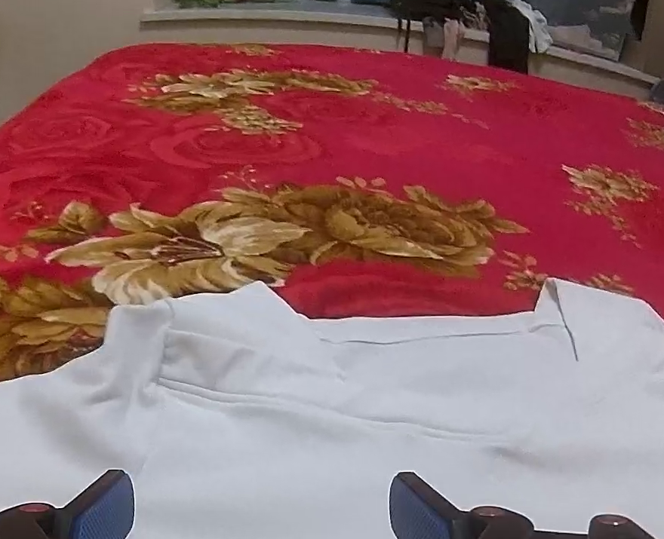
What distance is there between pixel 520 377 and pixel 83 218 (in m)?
0.403

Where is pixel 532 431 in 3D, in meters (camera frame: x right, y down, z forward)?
(0.118, 0.090, 0.301)

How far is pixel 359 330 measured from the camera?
37.3 centimetres

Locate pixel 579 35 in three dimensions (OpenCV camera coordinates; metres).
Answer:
(0.990, -0.948, 1.948)

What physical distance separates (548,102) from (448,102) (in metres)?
0.353

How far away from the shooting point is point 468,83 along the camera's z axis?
1.251 metres

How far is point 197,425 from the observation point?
0.277 metres

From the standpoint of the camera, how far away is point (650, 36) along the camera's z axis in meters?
1.896

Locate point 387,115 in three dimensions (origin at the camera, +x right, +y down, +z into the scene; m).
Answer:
(0.093, -0.251, 0.892)

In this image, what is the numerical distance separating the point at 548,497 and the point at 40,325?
0.340 m

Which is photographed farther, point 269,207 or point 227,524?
point 269,207

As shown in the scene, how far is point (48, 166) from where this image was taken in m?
0.603

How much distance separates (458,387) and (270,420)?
0.118 meters

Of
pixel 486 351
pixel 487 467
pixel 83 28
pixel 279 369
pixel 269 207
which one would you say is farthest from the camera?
pixel 83 28

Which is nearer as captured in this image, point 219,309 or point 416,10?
point 219,309

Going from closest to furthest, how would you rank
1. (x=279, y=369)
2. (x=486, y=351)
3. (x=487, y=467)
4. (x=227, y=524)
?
(x=227, y=524) < (x=487, y=467) < (x=279, y=369) < (x=486, y=351)

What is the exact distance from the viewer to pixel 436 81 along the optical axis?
122.1 centimetres

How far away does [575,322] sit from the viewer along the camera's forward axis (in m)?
0.405

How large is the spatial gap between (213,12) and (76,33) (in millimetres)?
486

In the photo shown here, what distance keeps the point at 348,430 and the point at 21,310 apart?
254 mm

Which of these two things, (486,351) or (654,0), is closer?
(486,351)

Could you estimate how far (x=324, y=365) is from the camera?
0.329 m

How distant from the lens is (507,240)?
544mm
